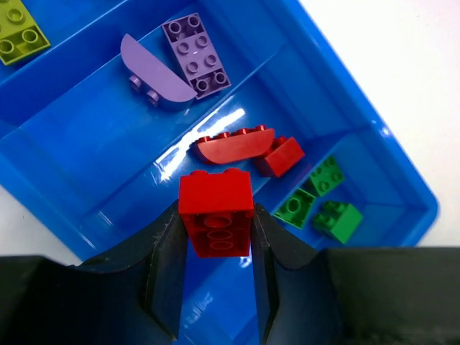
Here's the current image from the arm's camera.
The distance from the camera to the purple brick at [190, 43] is twenty-two centimetres.
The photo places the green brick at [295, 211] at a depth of twenty-four centimetres.
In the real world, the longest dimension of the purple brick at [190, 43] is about six centimetres.
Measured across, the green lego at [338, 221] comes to four centimetres.
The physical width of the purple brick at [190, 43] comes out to three centimetres.
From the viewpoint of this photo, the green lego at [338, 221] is twenty-four centimetres away.
